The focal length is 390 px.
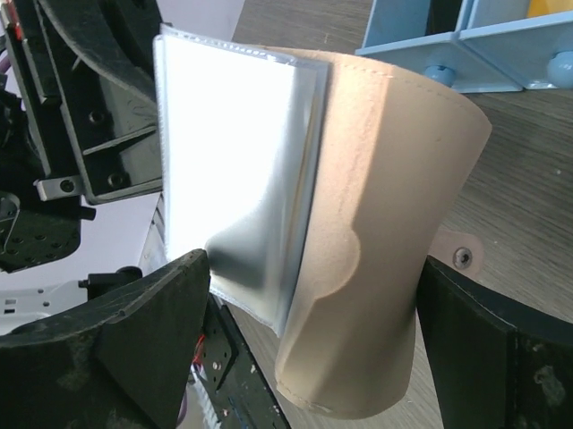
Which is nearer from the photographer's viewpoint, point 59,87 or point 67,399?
point 67,399

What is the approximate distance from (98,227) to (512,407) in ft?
2.553

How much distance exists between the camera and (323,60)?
10.3 centimetres

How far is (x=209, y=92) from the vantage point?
0.123m

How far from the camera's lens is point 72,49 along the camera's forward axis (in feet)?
0.551

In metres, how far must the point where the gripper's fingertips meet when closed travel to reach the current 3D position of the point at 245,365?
0.324

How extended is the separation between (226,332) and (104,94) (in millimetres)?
345

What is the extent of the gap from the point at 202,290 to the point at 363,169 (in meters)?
0.076

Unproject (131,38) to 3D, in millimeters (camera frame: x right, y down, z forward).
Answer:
(-71, -81, 183)

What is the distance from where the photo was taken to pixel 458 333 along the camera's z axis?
9.8 cm

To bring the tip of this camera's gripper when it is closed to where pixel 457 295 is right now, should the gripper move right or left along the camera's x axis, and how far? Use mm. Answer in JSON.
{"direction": "right", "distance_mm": 36}

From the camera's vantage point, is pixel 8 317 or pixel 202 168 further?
pixel 8 317

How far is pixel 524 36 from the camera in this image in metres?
0.161

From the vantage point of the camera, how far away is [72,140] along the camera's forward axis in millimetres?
186

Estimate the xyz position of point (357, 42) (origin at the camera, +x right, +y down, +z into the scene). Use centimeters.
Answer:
(6.7, -16.2, 35.8)

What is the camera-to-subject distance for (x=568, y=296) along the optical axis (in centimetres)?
19.2

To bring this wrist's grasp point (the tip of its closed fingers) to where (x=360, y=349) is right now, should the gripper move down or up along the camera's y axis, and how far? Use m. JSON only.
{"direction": "down", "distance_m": 0.025}

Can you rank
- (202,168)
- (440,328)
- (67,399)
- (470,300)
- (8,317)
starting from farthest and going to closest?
(8,317), (202,168), (440,328), (470,300), (67,399)

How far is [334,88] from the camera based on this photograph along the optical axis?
102 millimetres

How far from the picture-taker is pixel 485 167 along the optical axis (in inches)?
9.41

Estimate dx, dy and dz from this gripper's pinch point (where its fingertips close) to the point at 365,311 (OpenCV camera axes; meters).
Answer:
(0.015, 0.012, -0.035)

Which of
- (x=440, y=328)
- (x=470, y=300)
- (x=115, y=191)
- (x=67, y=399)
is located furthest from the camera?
(x=115, y=191)

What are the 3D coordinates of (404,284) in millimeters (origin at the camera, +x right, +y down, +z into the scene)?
(36, 22, 116)

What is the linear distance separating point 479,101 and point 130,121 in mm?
214

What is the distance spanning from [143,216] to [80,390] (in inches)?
29.42

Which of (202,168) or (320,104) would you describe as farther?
(202,168)
